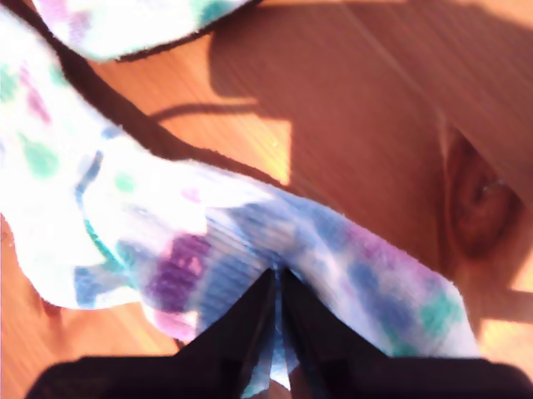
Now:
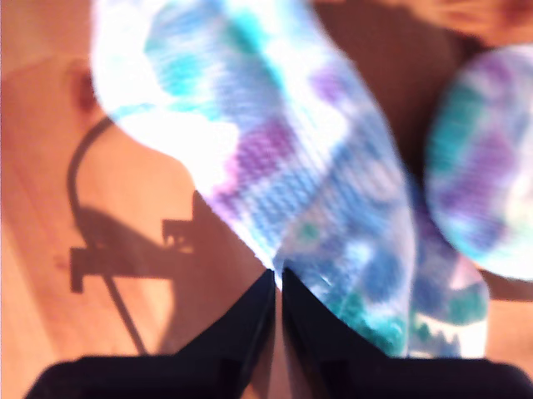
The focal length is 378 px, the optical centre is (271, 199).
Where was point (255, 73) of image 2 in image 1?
out of view
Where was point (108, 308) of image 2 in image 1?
out of view
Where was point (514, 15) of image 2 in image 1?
out of view
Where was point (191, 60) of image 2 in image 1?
out of view
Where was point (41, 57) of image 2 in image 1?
out of view
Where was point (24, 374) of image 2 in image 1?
out of view
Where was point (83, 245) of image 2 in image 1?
out of view
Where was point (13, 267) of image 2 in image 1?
out of view
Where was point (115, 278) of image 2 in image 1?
out of view
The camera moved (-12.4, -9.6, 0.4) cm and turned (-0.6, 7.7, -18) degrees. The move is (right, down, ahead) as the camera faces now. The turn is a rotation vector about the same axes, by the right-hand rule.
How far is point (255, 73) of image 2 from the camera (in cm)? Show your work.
Same point in image 1: out of view, so can't triangulate
Depth by eye ~ 11.9 cm
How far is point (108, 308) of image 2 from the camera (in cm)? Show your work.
Same point in image 1: out of view, so can't triangulate
Depth by eye ~ 15.5 cm
